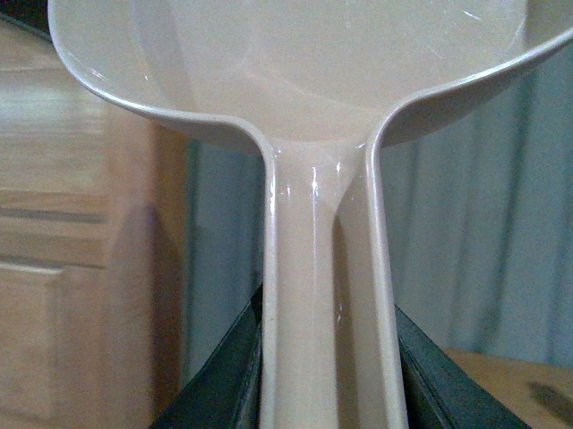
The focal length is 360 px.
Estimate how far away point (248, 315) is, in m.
0.09
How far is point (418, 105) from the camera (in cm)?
9.1
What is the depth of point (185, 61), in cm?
19.1
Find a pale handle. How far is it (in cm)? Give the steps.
Location: (331, 365)
Edges: (265, 285), (390, 285)
Size in pixels = 390 - 265 = 125 px
True size: about 2.7 cm
Depth = focal length * true size / size in pixels = 360 * 2.7 / 125 = 7.8 cm
